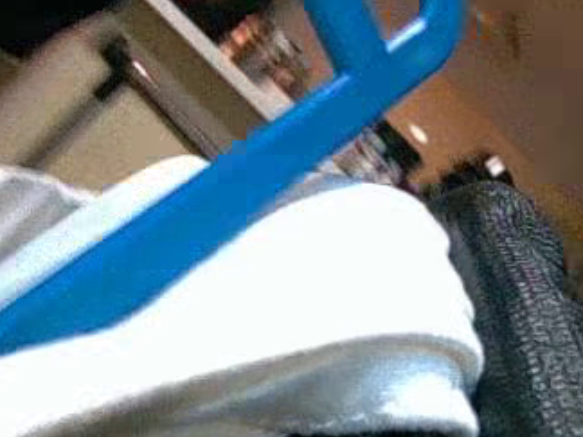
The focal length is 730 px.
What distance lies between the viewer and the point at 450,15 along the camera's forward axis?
0.079 m

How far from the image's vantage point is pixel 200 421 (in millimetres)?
70

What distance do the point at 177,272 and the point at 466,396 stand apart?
0.029m

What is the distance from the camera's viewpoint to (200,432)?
7.0 cm

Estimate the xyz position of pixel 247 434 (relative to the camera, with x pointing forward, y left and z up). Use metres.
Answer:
(0.069, 0.004, -0.020)

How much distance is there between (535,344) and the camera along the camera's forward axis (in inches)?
2.41

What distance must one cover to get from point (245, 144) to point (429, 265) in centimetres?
2.1

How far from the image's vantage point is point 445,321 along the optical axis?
0.062 metres

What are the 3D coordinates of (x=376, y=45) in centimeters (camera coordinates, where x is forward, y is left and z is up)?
(7.5, -0.9, 1.8)

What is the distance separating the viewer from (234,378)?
6.7 centimetres

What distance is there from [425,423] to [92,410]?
30 millimetres

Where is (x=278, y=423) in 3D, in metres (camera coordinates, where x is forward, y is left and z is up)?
(0.067, 0.001, -0.018)

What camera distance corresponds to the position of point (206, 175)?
67 millimetres

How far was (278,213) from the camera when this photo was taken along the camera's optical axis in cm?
7.1

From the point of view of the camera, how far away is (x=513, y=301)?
0.064 m
